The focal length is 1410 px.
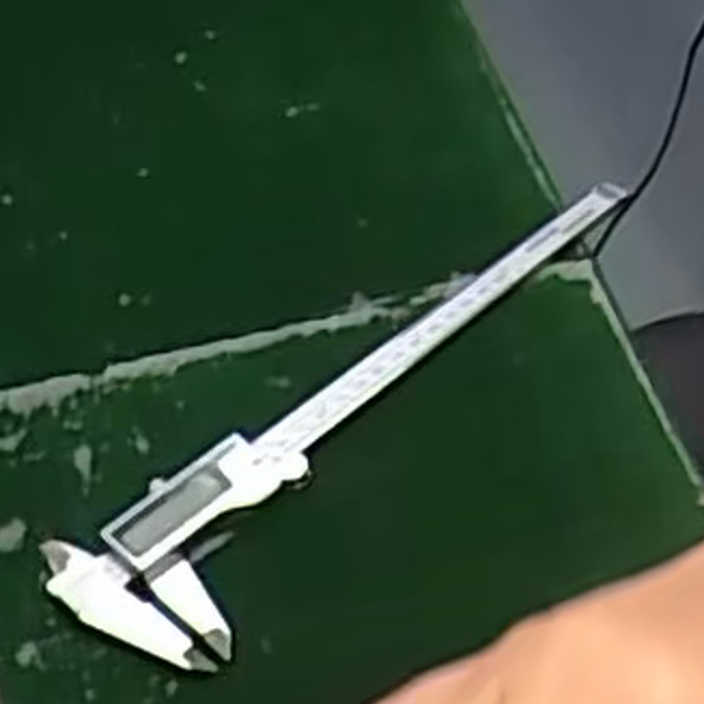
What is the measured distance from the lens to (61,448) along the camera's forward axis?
54.3cm

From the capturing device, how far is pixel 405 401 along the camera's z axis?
529 mm

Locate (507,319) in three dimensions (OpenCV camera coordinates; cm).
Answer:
(6.1, -1.3, 55.7)

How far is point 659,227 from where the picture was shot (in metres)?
1.422

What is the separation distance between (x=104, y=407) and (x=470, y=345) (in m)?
0.143

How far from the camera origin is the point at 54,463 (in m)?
0.537

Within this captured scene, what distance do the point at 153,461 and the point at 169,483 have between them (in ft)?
0.103

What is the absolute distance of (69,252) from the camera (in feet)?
2.135

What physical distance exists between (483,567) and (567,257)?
6.46 inches

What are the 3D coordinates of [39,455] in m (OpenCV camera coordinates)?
(-0.116, 0.038, 0.541)

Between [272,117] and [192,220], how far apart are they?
0.068 metres

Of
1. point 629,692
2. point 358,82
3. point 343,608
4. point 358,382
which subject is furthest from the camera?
point 358,82

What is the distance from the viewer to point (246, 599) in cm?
47.1

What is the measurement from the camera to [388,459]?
507 millimetres

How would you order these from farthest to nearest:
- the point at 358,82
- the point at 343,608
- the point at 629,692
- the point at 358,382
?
the point at 358,82
the point at 358,382
the point at 343,608
the point at 629,692

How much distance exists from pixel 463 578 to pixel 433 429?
6.7cm

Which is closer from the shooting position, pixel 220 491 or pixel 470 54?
pixel 220 491

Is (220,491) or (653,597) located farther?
(220,491)

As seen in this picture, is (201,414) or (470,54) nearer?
(201,414)

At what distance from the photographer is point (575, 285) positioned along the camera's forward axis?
569 mm

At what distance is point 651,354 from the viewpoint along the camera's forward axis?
1.492 meters

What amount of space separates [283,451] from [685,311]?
3.579 ft

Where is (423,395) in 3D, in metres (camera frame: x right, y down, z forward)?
(0.027, 0.016, 0.529)
